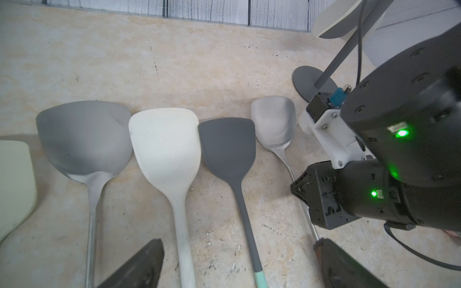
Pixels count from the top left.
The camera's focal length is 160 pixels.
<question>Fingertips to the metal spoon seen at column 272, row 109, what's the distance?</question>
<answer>about 24.9 centimetres</answer>
